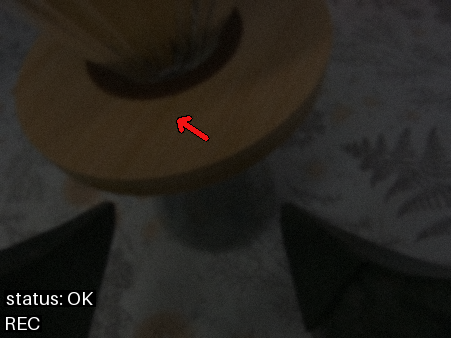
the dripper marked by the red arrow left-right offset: left 0.2 inches
